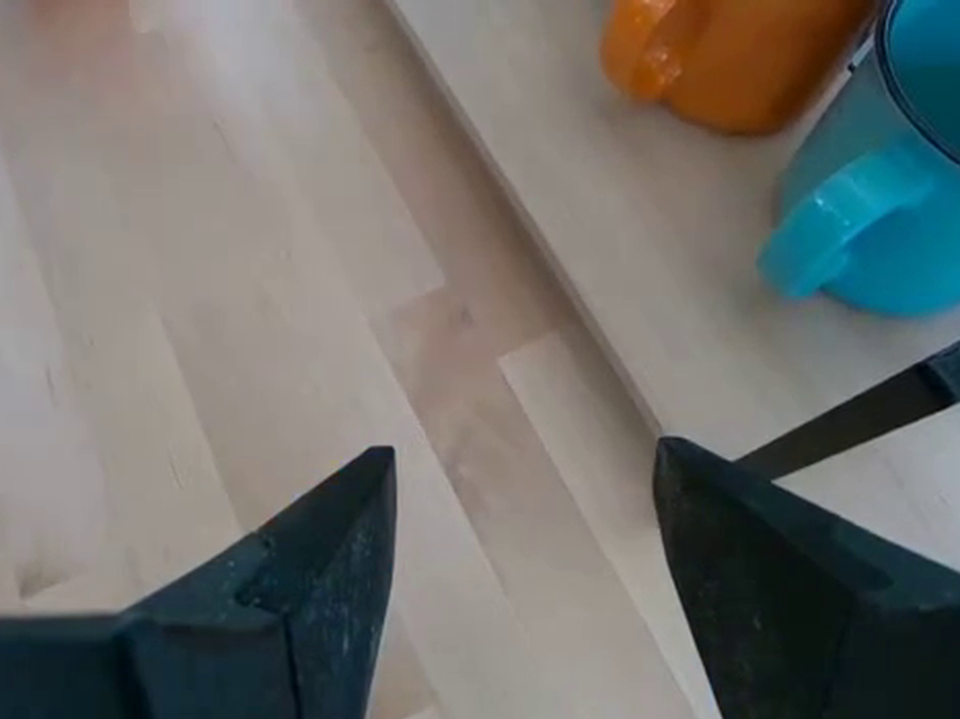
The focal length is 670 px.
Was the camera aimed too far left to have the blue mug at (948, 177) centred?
yes
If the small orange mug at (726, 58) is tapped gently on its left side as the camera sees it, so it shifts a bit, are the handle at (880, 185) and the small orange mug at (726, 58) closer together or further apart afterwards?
closer together
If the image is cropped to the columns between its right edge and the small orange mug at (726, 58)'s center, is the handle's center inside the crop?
yes
